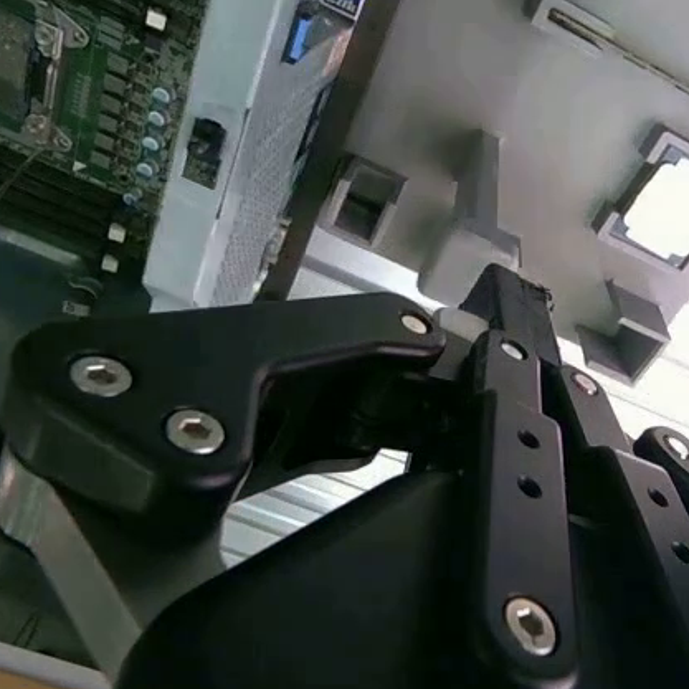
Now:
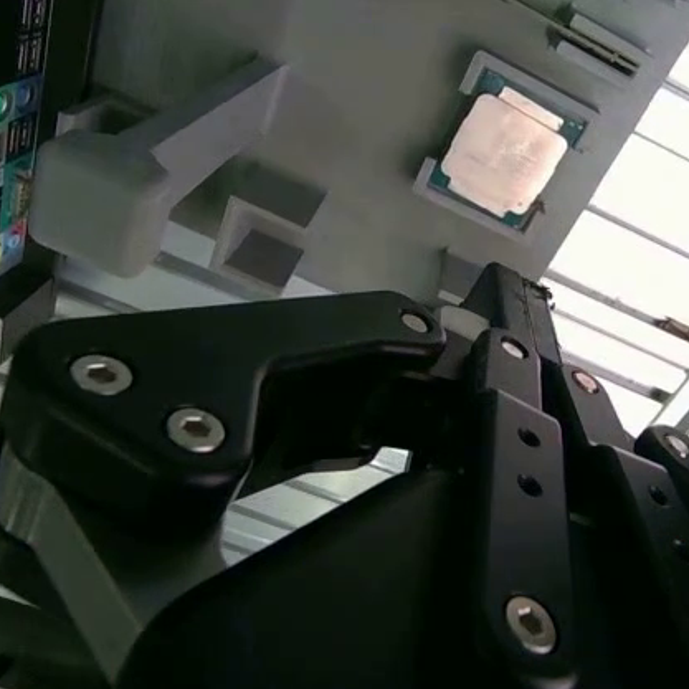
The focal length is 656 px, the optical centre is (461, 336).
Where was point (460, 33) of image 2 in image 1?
[652, 118]
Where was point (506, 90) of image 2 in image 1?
[683, 160]
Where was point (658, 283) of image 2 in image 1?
out of view
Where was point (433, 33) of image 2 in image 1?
[624, 116]
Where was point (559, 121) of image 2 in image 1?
out of view
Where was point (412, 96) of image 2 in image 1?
[600, 163]
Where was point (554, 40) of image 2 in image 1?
out of view
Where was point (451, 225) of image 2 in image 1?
[618, 263]
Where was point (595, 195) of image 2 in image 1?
out of view
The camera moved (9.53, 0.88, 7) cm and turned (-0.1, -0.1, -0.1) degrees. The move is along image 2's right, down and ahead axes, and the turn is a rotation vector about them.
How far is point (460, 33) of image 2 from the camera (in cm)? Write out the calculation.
In image 1: (652, 118)
Lens distortion: small
Without the rotation = (652, 118) rotated by (0.1, 0.1, 0.1) degrees = (654, 117)
Disparity in x = 654 − 460 = 194 px
Pixels from centre = 654 − 461 = 193 px
Depth = (focal length × move right − pixels from centre × move ahead) ÷ disparity = (656 × 9.53 − 193 × 7) ÷ 194 = (6251.68 − 1351) ÷ 194 = 4900.68 ÷ 194 = 25.3 cm
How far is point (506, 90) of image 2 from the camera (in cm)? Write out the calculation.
In image 1: (683, 160)
Lens distortion: small
Without the rotation = (683, 160) rotated by (0.1, 0.1, 0.1) degrees = (685, 159)
Disparity in x = 685 − 506 = 179 px
Pixels from centre = 685 − 461 = 224 px
Depth = (focal length × move right − pixels from centre × move ahead) ÷ disparity = (656 × 9.53 − 224 × 7) ÷ 179 = (6251.68 − 1568) ÷ 179 = 4683.68 ÷ 179 = 26.2 cm
